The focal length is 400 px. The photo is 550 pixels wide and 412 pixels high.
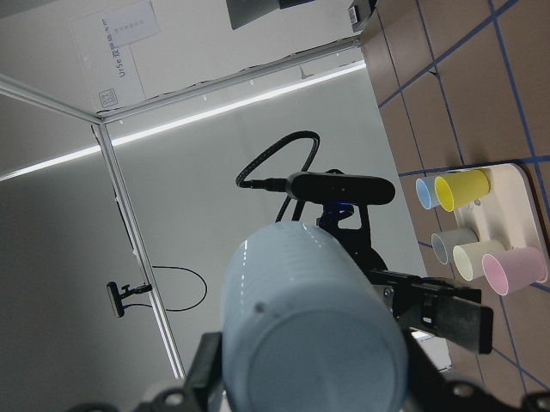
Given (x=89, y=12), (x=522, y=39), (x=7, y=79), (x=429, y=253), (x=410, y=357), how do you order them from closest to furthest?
(x=410, y=357)
(x=522, y=39)
(x=7, y=79)
(x=429, y=253)
(x=89, y=12)

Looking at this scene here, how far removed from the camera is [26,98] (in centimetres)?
95.2

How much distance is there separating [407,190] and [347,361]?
4.119 feet

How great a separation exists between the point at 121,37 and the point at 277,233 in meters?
2.69

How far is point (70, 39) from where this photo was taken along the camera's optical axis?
2.47 m

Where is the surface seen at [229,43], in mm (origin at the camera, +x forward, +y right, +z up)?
(2460, -294, 1003)

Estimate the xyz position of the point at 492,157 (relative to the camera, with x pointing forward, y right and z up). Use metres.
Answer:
(0.759, 0.411, 0.093)

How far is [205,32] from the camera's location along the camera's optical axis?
8.058 ft

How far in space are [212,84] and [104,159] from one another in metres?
0.44

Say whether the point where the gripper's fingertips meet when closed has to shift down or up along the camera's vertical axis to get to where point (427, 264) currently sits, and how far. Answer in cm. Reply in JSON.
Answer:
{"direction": "down", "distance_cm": 13.8}

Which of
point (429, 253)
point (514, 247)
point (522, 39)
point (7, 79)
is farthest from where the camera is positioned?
point (429, 253)

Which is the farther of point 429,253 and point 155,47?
point 155,47

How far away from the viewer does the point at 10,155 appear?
8.137 feet

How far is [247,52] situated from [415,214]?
5.403ft

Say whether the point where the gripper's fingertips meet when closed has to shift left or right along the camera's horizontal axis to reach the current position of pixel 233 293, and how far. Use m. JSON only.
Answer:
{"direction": "left", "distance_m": 0.028}

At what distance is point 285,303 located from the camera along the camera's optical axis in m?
0.12

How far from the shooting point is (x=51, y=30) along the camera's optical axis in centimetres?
246.4

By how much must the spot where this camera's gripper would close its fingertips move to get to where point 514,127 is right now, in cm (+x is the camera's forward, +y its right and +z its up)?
(50.9, 38.7, 19.0)

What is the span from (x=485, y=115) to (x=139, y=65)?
2.25 m

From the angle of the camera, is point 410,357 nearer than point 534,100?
Yes

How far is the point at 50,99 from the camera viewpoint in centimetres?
104.7

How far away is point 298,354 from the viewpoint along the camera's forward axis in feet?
0.40

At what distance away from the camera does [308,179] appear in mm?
302

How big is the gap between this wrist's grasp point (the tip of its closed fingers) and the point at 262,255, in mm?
42

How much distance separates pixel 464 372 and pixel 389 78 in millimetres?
974

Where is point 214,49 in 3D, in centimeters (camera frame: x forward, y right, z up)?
(246.5, -38.5, 96.8)

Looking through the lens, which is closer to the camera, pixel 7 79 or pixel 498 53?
pixel 498 53
